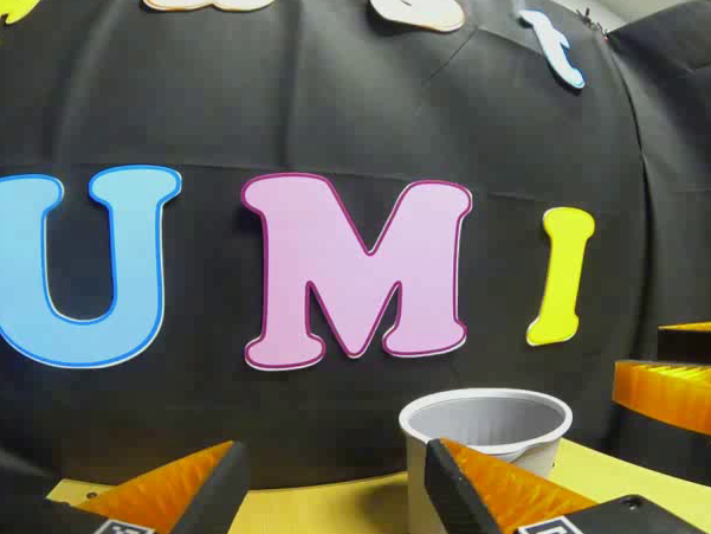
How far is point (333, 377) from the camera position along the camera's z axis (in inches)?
21.87

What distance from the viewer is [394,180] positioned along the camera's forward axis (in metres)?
0.58

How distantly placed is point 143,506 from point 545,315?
0.71m

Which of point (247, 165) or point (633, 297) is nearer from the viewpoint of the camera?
point (247, 165)

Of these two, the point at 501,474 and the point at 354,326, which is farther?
the point at 354,326

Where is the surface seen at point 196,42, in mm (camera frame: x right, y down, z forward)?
(-245, -410, 463)

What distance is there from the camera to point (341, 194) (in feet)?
1.80

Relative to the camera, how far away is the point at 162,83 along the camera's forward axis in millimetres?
449

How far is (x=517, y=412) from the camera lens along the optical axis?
1.549 feet

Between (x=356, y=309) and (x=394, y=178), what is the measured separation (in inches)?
9.37

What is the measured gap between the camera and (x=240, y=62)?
492 mm

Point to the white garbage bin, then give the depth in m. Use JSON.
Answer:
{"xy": [484, 433], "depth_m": 0.492}

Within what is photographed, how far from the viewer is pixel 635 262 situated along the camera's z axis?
701 mm

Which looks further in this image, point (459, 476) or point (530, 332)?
point (530, 332)

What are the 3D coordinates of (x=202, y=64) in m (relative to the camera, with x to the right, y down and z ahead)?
(-0.228, -0.356, 0.470)

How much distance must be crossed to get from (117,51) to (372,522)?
3.131ft

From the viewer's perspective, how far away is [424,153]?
59.3cm

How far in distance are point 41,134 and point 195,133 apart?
0.25 meters
